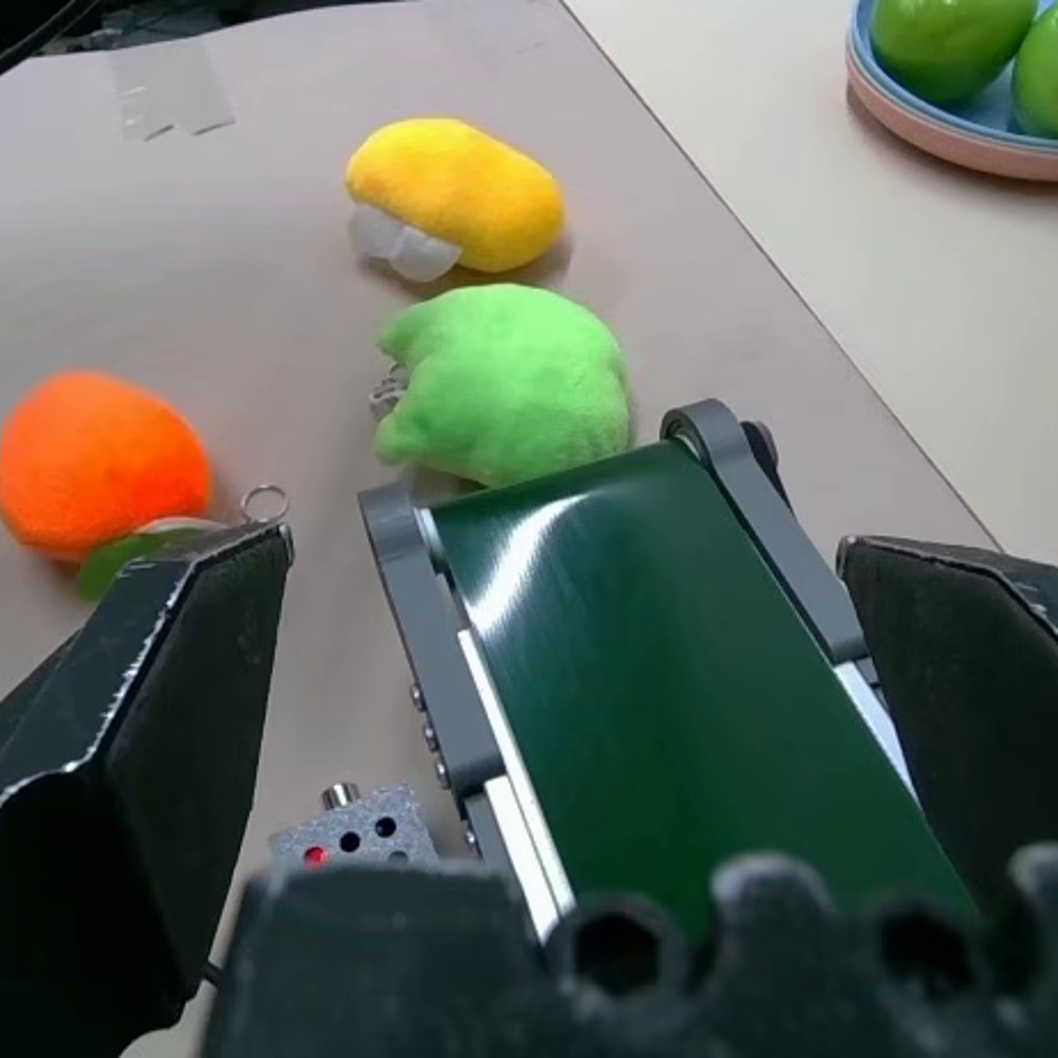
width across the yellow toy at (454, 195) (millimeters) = 62
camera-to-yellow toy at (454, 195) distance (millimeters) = 382
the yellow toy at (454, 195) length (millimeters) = 89
